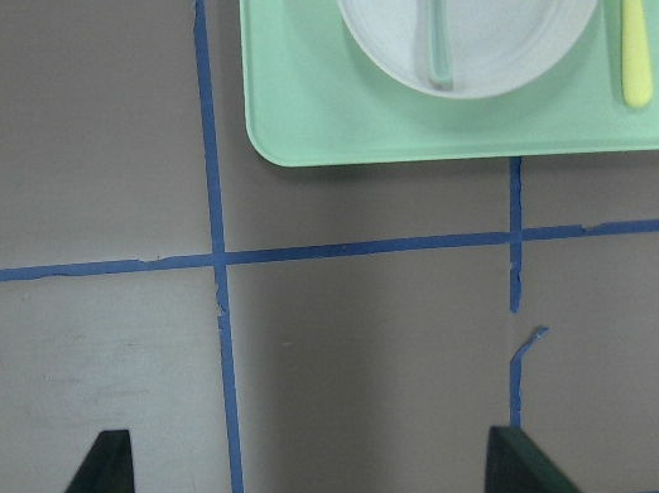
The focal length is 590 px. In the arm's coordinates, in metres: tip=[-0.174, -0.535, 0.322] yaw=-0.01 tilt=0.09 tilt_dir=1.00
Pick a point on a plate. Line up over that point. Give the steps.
Plate: pixel (508, 38)
Going straight down, the gripper lands at: (271, 295)
Offset right in the picture ≈ 0.183 m
Offset up in the picture ≈ 0.196 m
Picture right, in the arm's axes = (cos(yaw), sin(yaw)) = (cos(-0.01), sin(-0.01)) = (1.000, -0.010)
Picture up, in the arm's axes = (-sin(yaw), cos(yaw)) = (0.010, 1.000)
Move = offset right × picture right + offset up × picture up = 0.183 × (1.000, -0.010) + 0.196 × (0.010, 1.000) = (0.185, 0.194) m
Target = tip + move = (-0.174, -0.535) + (0.185, 0.194) = (0.011, -0.341) m
Distance to move = √(0.185² + 0.194²) = 0.268 m
Lined up before the move (within 0.02 m)? 0.268 ≥ 0.02, so no
